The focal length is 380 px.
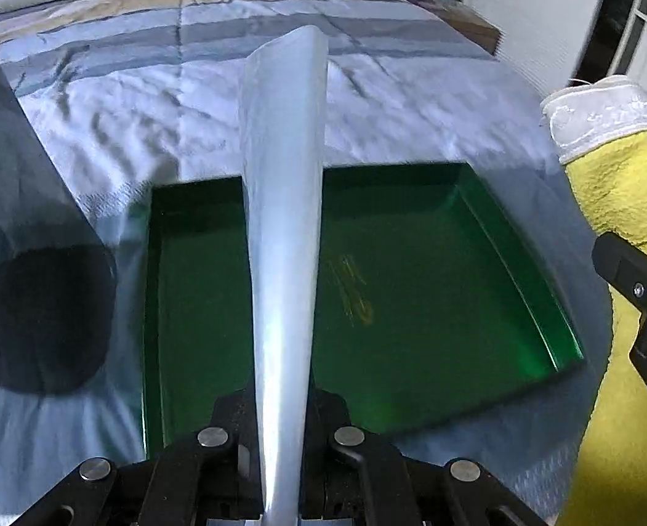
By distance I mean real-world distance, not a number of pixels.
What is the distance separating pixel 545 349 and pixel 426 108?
359 mm

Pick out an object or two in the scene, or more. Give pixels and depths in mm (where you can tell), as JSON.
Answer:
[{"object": "towel", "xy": [642, 233]}, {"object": "green tray", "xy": [402, 295], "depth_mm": 301}]

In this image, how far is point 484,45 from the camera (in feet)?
4.489

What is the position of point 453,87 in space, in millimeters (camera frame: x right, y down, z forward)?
(218, -283, 554)

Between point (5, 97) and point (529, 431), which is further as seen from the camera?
point (529, 431)

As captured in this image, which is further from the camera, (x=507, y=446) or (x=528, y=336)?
(x=528, y=336)

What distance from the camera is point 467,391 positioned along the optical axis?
25.0 cm

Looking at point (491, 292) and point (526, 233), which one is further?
point (526, 233)

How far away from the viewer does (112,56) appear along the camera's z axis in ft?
1.782

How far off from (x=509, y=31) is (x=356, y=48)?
1214 mm

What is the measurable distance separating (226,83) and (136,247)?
0.310m

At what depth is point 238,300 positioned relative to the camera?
272 millimetres

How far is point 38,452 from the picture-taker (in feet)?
0.574

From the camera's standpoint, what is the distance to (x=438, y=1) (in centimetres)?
137.6

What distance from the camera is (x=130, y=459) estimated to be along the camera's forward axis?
0.189m

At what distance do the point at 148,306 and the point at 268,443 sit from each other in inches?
7.71

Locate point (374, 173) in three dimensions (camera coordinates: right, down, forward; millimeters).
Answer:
(49, -84, 353)

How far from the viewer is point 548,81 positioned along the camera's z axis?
1226 millimetres
